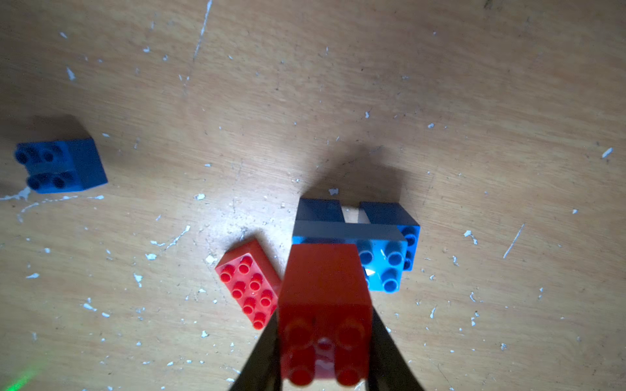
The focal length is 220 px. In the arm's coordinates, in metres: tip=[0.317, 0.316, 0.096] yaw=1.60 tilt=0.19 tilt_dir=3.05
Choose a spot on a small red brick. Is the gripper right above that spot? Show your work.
Small red brick: at (326, 304)
Where the gripper would land: (318, 319)
Error right in the image ≈ 0.002 m
Error up in the image ≈ 0.025 m
Image right, in the arm's axes = (cos(yaw), sin(yaw)) = (cos(1.60), sin(1.60)) = (-0.029, 1.000)
Image up, in the arm's axes = (-sin(yaw), cos(yaw)) = (-1.000, -0.029)
Move = error right · image right + error up · image up = 0.002 · (-0.029, 1.000) + 0.025 · (-1.000, -0.029) = (-0.025, 0.001) m
New position = tip + move = (0.317, 0.316) + (-0.025, 0.001) = (0.292, 0.317) m
Distance to move = √((-0.025)² + 0.001²) = 0.025 m
Lined up (within 0.02 m)? 0.025 ≥ 0.02, so no
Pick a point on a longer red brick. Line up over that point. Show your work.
Longer red brick: at (248, 291)
Where the gripper would land: (318, 319)
Error right in the image ≈ -0.053 m
Error up in the image ≈ -0.041 m, ignoring height (the point only appears above the landing spot because of the viewpoint)
Image right, in the arm's axes = (cos(yaw), sin(yaw)) = (cos(1.60), sin(1.60)) = (-0.029, 1.000)
Image up, in the arm's axes = (-sin(yaw), cos(yaw)) = (-1.000, -0.029)
Move = error right · image right + error up · image up = -0.053 · (-0.029, 1.000) + (-0.041) · (-1.000, -0.029) = (0.043, -0.052) m
New position = tip + move = (0.317, 0.316) + (0.043, -0.052) = (0.360, 0.264) m
Distance to move = √(0.043² + (-0.052)²) = 0.067 m
Lined up before moving (within 0.02 m)? 0.067 ≥ 0.02, so no
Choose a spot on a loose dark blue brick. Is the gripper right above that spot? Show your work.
Loose dark blue brick: at (61, 166)
Where the gripper would land: (318, 319)
Error right in the image ≈ -0.165 m
Error up in the image ≈ 0.051 m
Image right, in the arm's axes = (cos(yaw), sin(yaw)) = (cos(1.60), sin(1.60)) = (-0.029, 1.000)
Image up, in the arm's axes = (-sin(yaw), cos(yaw)) = (-1.000, -0.029)
Move = error right · image right + error up · image up = -0.165 · (-0.029, 1.000) + 0.051 · (-1.000, -0.029) = (-0.046, -0.166) m
New position = tip + move = (0.317, 0.316) + (-0.046, -0.166) = (0.271, 0.150) m
Distance to move = √((-0.046)² + (-0.166)²) = 0.172 m
Lined up (within 0.02 m)? 0.172 ≥ 0.02, so no
